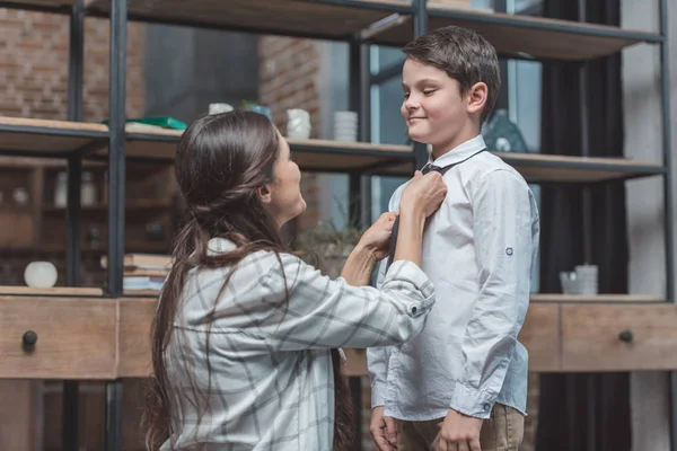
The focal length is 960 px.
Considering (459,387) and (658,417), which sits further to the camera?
(658,417)

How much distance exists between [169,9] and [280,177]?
1845mm

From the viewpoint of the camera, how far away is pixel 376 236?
5.76ft

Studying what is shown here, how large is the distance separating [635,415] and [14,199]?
468 centimetres

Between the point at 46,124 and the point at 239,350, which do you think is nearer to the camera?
the point at 239,350

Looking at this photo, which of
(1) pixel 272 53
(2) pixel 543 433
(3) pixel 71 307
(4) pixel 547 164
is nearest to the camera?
(3) pixel 71 307

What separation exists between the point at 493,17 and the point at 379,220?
170 cm

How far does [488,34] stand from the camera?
342 centimetres

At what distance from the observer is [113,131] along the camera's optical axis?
2840 millimetres

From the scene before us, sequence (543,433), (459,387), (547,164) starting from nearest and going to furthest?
(459,387)
(547,164)
(543,433)

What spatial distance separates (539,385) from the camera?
3.97m

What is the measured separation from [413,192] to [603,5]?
2.41m

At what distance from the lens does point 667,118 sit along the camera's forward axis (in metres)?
3.44

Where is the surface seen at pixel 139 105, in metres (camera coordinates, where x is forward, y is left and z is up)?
(7.01, 1.45, 0.87)

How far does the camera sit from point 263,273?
140 centimetres

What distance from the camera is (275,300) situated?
1.40m

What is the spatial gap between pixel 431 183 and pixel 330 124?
10.8 ft

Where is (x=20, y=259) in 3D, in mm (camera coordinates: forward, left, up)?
(6621, 2180, -236)

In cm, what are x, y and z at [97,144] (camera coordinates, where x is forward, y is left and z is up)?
(298, 74, 25)

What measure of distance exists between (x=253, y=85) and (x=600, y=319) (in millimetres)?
3914

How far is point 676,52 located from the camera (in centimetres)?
359

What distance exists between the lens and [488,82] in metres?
1.84

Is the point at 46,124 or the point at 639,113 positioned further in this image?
the point at 639,113
